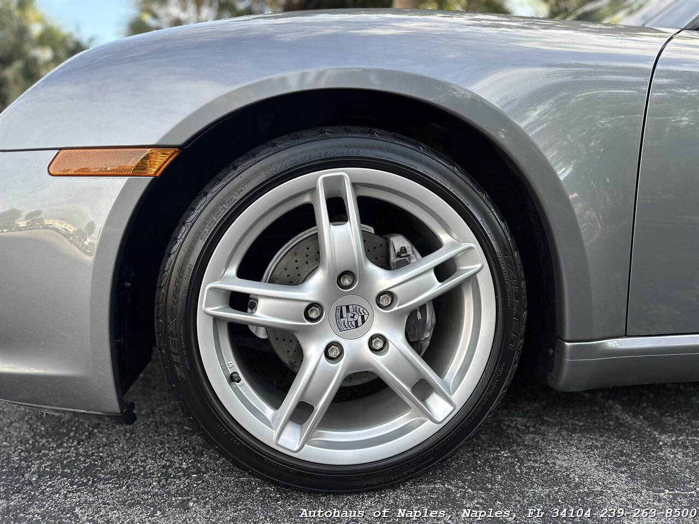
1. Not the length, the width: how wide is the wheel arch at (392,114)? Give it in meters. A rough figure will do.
approximately 0.74 meters
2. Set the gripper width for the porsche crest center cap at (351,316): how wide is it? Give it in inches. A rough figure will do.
approximately 3 inches
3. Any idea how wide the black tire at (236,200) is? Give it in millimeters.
approximately 626 millimeters
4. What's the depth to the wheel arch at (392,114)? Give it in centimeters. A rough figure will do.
approximately 156 centimeters
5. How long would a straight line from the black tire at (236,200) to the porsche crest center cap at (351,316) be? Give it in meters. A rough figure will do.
approximately 0.28 meters
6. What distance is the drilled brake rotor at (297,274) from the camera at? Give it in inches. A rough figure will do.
approximately 59 inches
